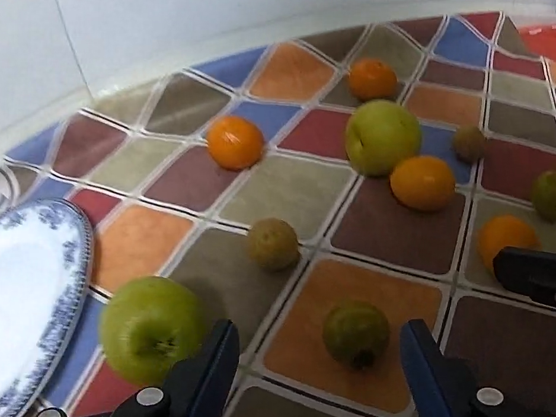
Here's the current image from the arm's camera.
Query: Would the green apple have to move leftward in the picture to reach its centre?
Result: no
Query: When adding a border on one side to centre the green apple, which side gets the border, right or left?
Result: left
